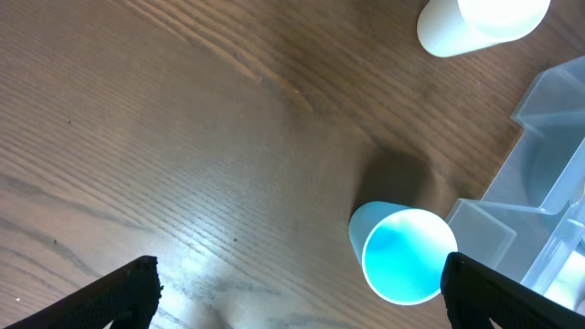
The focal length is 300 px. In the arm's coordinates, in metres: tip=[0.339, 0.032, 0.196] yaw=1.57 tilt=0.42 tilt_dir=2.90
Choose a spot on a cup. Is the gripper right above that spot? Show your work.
Cup: pixel (463, 26)
Spot straight below the gripper: (271, 187)
Offset right in the image ≈ 0.142 m
Offset up in the image ≈ 0.134 m
Image right, in the arm's axes = (cos(yaw), sin(yaw)) = (cos(1.57), sin(1.57)) = (0.001, 1.000)
Image up, in the arm's axes = (-sin(yaw), cos(yaw)) = (-1.000, 0.001)
Move = offset right × image right + offset up × image up = 0.142 × (0.001, 1.000) + 0.134 × (-1.000, 0.001) = (-0.134, 0.142) m
New position = tip + move = (0.339, 0.032) + (-0.134, 0.142) = (0.205, 0.174) m
Length of the move = √((-0.134)² + 0.142²) = 0.195 m
Lined up (within 0.02 m)? 0.195 ≥ 0.02, so no
